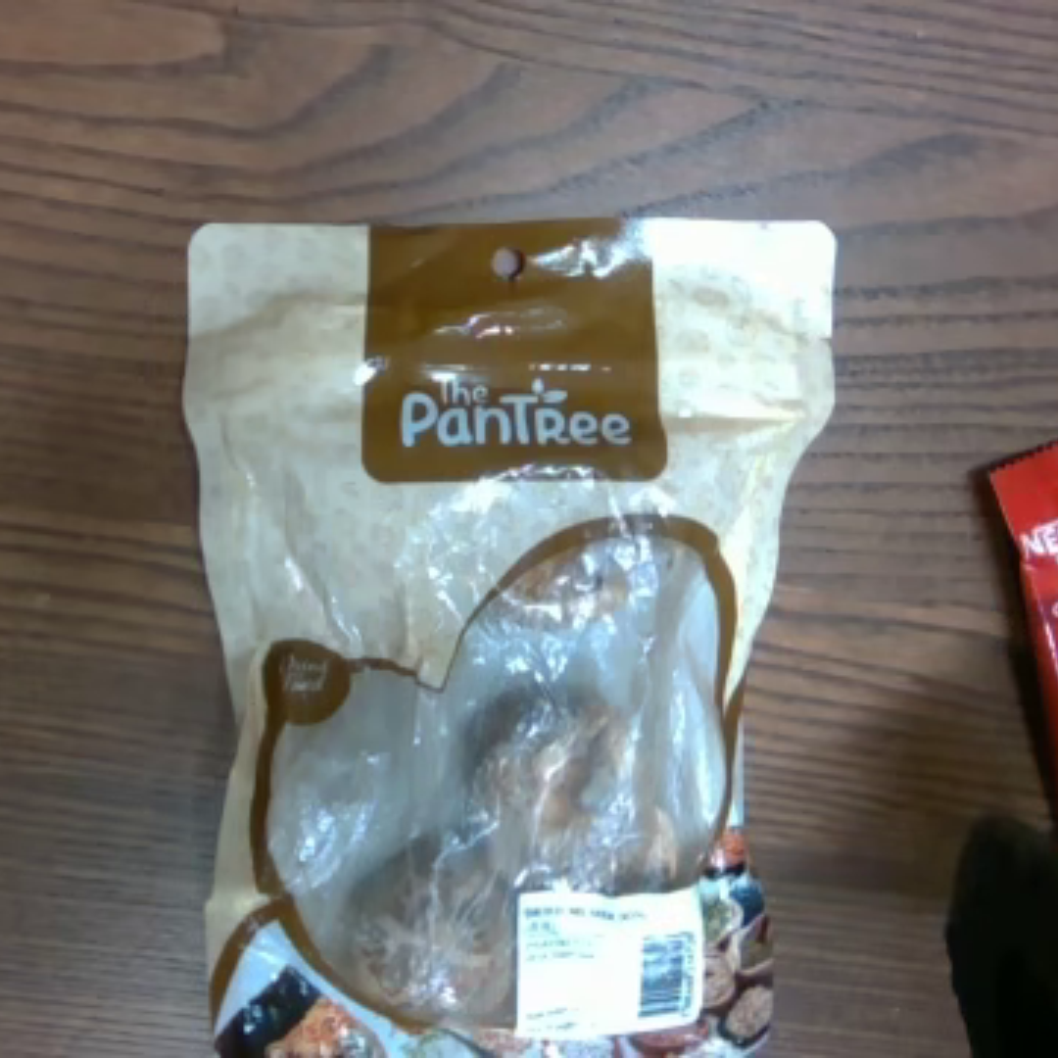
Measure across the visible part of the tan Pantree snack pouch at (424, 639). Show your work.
True size ≈ 13.3 cm
Edge pixels: (221, 639), (750, 639)
Size in the image = 750 − 221 = 529 px
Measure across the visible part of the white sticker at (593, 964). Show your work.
True size ≈ 4.7 cm
Edge pixels: (519, 967), (701, 961)
Size in the image = √((701 − 519)² + (967 − 961)²) = 182 px
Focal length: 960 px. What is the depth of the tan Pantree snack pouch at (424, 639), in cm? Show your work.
Depth = focal length × true size ÷ size in the image = 960 × 13.3 ÷ 529 = 24.1 cm
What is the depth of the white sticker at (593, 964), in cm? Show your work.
Depth = focal length × true size ÷ size in the image = 960 × 4.7 ÷ 182 = 24.8 cm
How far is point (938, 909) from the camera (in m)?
0.09
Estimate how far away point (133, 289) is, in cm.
23.3
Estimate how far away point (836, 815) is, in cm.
26.1
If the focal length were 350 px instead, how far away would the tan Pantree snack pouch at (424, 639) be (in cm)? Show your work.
Depth = focal length × true size ÷ size in the image = 350 × 13.3 ÷ 529 = 8.8 cm
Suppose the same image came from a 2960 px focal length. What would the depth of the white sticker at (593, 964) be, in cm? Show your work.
Depth = focal length × true size ÷ size in the image = 2960 × 4.7 ÷ 182 = 76.4 cm
